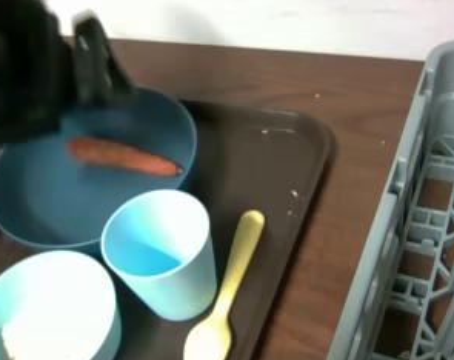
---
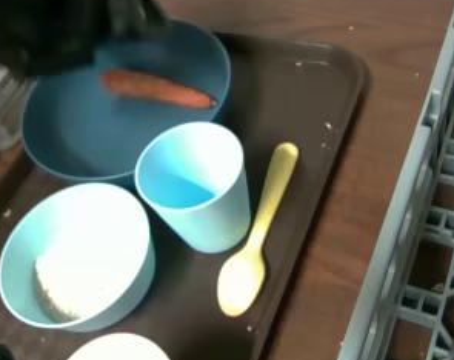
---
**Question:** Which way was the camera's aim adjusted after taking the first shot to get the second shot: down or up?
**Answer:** Down

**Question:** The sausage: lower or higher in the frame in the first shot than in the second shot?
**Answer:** Lower

